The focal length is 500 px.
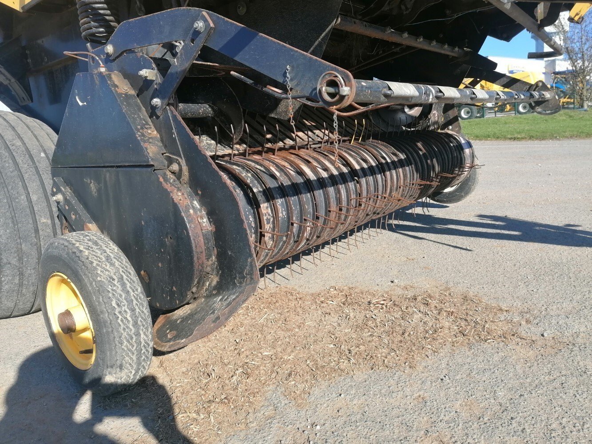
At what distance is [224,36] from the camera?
1.95m

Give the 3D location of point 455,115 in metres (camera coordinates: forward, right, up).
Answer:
(4.80, 1.54, 1.03)

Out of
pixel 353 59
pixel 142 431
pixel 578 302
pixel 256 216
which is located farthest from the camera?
pixel 353 59

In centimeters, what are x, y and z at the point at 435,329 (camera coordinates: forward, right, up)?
(279, 78, -60)

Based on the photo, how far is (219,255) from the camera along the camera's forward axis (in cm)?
211

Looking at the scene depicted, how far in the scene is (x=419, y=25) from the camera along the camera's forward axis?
3949 millimetres

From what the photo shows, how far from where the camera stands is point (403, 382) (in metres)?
2.31

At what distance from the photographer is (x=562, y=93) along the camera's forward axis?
4.87 m

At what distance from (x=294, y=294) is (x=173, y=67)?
1.76 metres

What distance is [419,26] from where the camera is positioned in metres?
3.97

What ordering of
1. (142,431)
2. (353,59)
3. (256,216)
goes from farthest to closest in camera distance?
1. (353,59)
2. (256,216)
3. (142,431)

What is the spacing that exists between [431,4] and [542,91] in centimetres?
128

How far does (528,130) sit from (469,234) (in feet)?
38.7

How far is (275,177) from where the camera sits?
8.93ft

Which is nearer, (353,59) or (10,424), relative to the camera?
(10,424)

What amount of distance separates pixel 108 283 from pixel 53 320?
0.56 metres

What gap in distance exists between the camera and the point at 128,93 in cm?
218

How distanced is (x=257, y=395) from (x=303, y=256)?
190 cm

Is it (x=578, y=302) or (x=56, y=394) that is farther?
(x=578, y=302)

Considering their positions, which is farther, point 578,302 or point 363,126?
point 363,126

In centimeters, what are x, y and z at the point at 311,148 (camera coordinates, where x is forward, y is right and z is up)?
(351, 11, 52)

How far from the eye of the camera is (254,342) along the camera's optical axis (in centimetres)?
268

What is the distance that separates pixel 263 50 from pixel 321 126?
2010 millimetres
